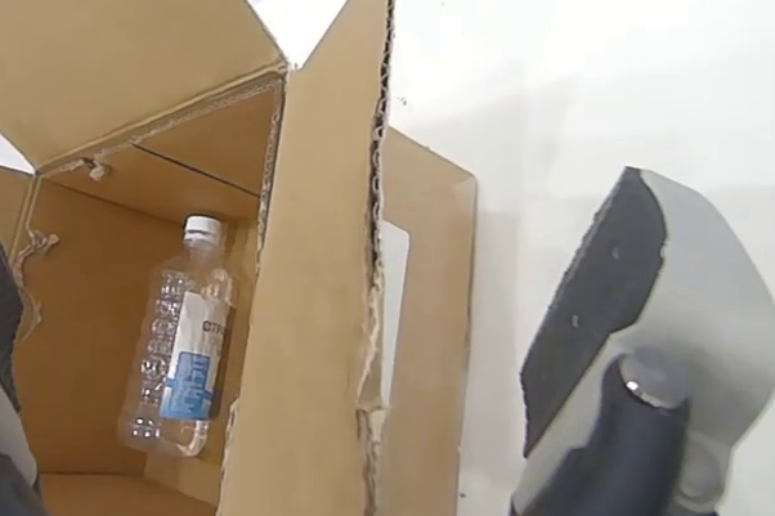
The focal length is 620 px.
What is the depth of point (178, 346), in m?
0.452
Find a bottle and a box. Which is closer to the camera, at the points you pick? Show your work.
Bottle: pixel (170, 407), depth ≈ 43.8 cm
Box: pixel (107, 48), depth ≈ 33.0 cm
Depths: 33.0 < 43.8
Closer: box
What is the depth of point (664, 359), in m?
0.076
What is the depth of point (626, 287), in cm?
8.5
